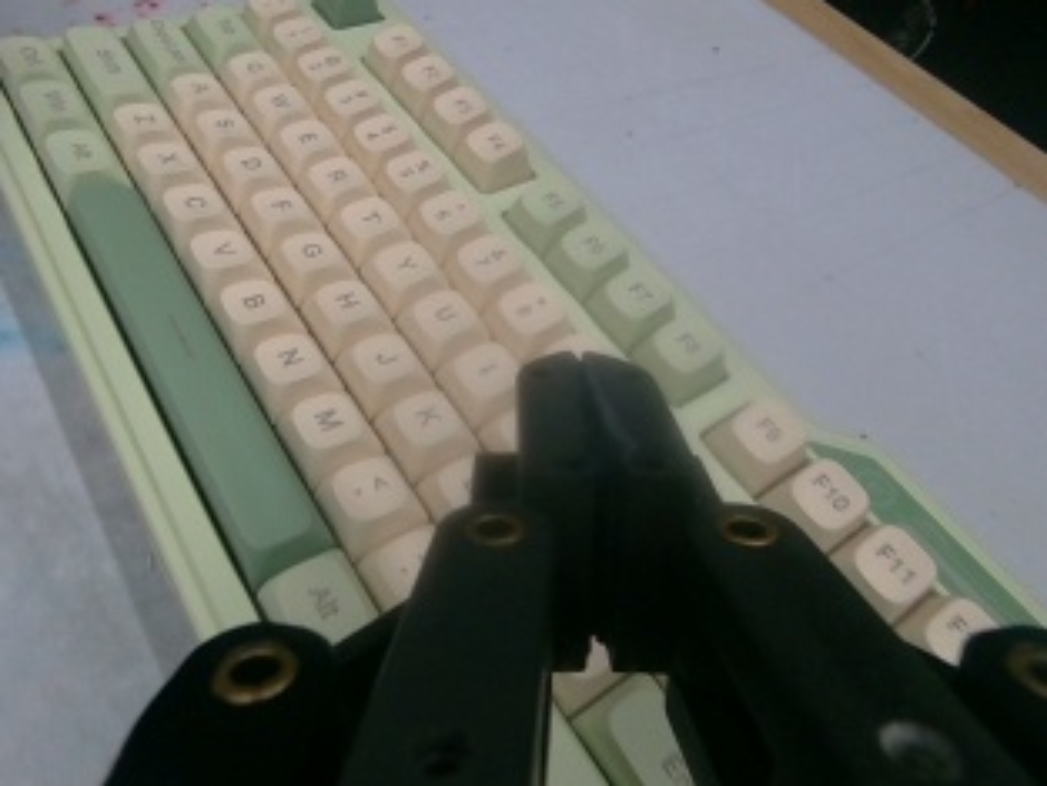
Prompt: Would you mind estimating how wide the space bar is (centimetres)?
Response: Something like 1.6 cm.

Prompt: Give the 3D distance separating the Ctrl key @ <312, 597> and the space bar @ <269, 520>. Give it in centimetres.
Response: My estimate is 1.8 cm.

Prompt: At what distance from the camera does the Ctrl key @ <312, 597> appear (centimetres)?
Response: I'd estimate 13.3 cm.

